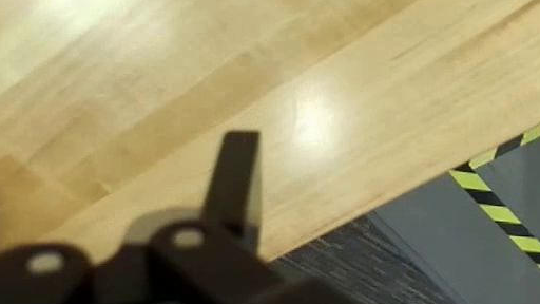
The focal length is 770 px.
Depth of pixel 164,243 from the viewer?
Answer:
About 4.5 in
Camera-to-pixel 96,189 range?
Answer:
About 17.2 in
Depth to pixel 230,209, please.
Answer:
About 5.0 in
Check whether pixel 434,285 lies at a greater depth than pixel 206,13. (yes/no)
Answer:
Yes
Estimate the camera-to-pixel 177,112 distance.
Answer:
About 15.6 in
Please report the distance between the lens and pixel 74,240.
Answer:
About 18.4 in
